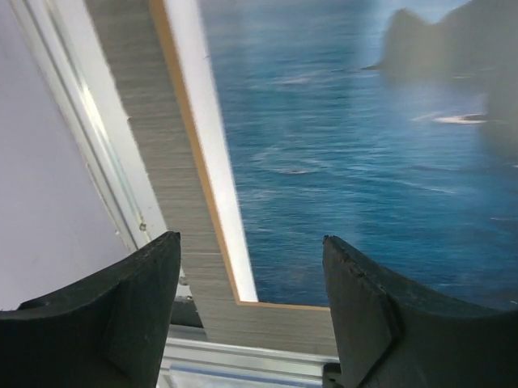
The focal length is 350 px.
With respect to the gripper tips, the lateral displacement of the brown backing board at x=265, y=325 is 0.4 inches right.
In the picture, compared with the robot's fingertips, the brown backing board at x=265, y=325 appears lower.
